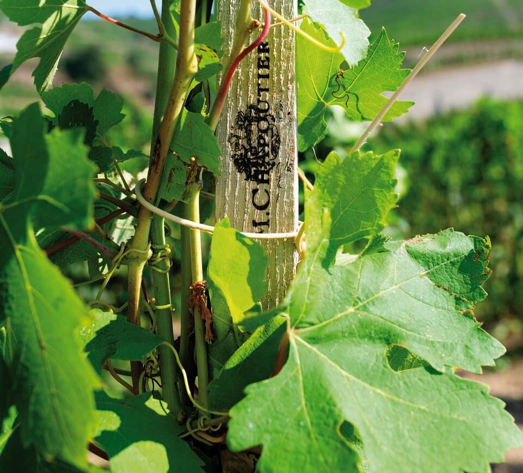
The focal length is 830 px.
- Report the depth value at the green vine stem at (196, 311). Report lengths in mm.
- Around 519 mm
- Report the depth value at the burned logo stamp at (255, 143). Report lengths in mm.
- Around 518 mm
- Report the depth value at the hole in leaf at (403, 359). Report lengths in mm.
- Around 532 mm
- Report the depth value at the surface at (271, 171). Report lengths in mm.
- Around 520 mm
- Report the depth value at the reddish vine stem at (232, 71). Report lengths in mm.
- Around 491 mm
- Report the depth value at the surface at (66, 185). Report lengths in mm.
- Around 401 mm
